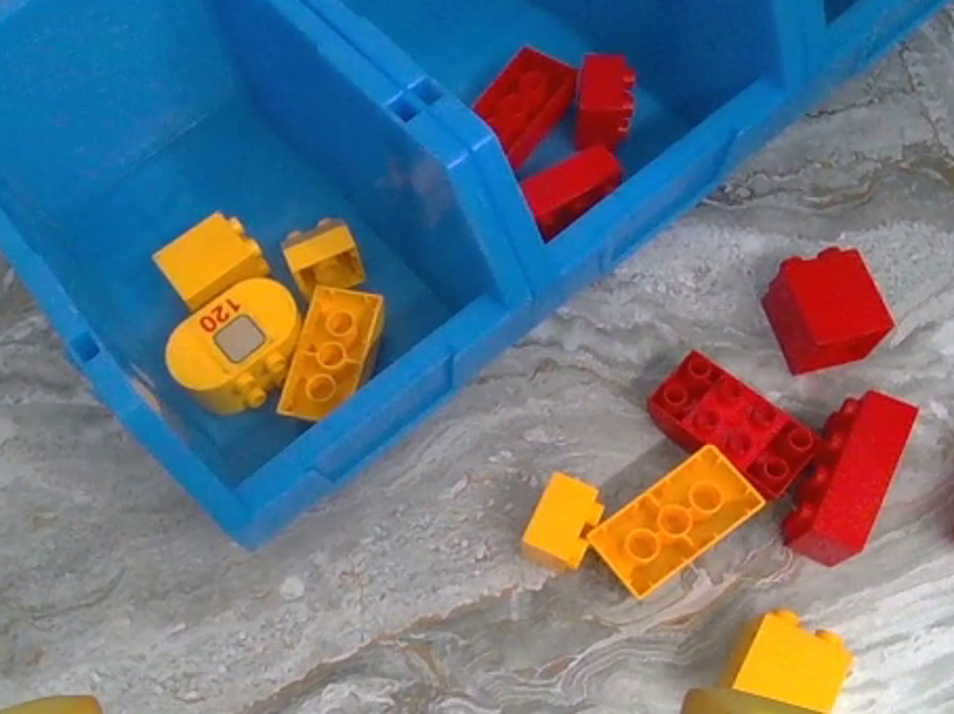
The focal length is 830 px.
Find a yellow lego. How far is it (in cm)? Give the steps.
Location: (681, 517)
Edges: (612, 569), (737, 473)
Size in pixels = sqrt((737 - 612)**2 + (569 - 473)**2) = 158 px
Real size ~ 6.4 cm
Distance = focal length * real size / size in pixels = 830 * 6.4 / 158 = 33.6 cm
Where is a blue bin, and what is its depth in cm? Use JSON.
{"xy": [274, 76], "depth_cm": 38.4}
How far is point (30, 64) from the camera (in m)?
0.365
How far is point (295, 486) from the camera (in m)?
0.317
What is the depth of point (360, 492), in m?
0.369
